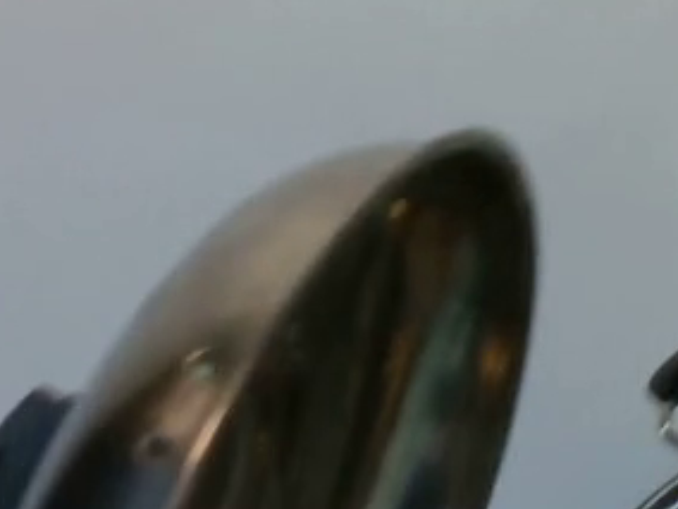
What's the camera's distance to the surface at <3, 276>?
a: 33 inches b: 58 inches
a

Please tell me the depth of the surface at <77, 247> as seen from the camera.
a: 18 inches b: 55 inches c: 95 inches d: 32 inches
d

Distance, the surface at <120, 189> to the surface at <39, 44>?
a: 2 inches b: 3 inches
b

So is the surface at <41, 316> further from the camera than 20 inches, would you say?
a: Yes b: No
a

What's the depth of the surface at <120, 189> in this frame?
a: 9 inches b: 16 inches c: 56 inches d: 30 inches
d

